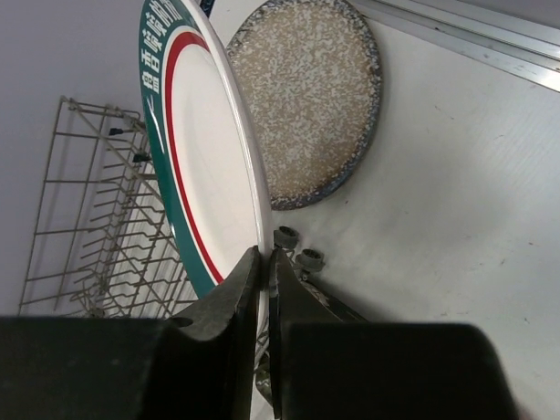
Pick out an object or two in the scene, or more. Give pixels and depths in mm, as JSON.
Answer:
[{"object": "teal-rimmed plate", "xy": [200, 157], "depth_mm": 230}]

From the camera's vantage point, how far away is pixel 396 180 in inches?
15.52

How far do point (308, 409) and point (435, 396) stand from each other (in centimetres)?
1.1

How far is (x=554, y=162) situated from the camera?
30.6 cm

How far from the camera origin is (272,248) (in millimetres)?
140

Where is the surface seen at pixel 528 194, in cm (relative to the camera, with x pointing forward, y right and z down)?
(31.8, 22.5, -1.4)

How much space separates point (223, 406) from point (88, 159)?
65.7cm

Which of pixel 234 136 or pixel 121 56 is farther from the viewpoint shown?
pixel 121 56

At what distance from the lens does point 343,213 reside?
43.7 cm

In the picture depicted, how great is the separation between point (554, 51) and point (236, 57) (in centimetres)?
37.5

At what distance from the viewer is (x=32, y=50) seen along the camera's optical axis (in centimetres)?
47.9

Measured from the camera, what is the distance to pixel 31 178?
57.2cm

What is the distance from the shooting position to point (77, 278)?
75.0 cm

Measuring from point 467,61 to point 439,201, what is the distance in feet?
0.453

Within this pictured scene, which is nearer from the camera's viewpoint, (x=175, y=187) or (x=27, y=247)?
(x=175, y=187)

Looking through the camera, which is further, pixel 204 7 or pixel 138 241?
pixel 138 241

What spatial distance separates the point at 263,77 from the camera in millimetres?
496

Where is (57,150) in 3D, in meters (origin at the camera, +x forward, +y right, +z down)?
(0.574, -0.359, -0.096)
